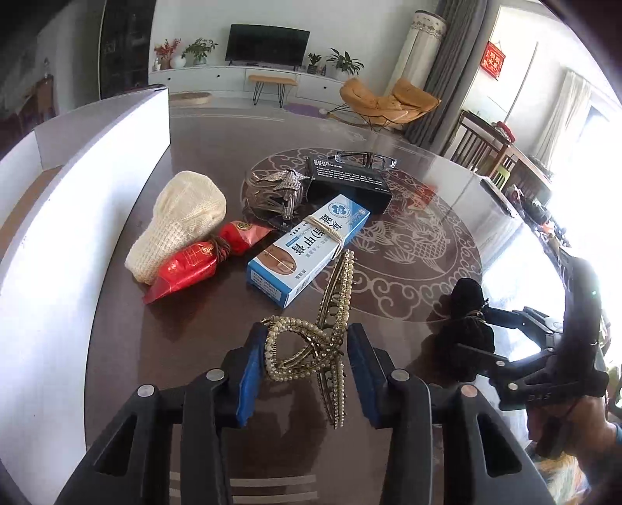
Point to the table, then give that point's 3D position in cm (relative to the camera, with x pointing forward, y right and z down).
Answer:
(408, 202), at (34.3, 16.3, -10.6)

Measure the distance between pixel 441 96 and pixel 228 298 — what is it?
9.495ft

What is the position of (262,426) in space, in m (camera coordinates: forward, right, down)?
(0.132, -0.028, 0.103)

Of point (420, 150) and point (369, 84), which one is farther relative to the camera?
point (369, 84)

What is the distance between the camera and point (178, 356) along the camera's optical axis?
0.479ft

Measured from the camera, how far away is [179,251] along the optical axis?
166 millimetres

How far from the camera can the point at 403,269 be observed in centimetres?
24.7

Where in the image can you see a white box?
[97, 163]

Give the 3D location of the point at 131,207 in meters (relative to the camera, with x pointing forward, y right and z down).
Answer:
(0.208, -0.191, -0.069)

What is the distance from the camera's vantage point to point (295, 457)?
0.122m

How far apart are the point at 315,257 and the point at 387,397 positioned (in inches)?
5.51

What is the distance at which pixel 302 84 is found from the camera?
204.8 cm

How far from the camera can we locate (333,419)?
118 millimetres

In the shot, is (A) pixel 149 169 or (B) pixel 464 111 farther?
(B) pixel 464 111

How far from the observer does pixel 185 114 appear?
1.346 feet

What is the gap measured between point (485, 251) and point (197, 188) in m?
0.429

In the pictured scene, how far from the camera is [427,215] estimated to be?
335mm

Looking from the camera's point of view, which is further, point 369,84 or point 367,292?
point 369,84

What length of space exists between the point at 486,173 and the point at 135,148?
8.316ft
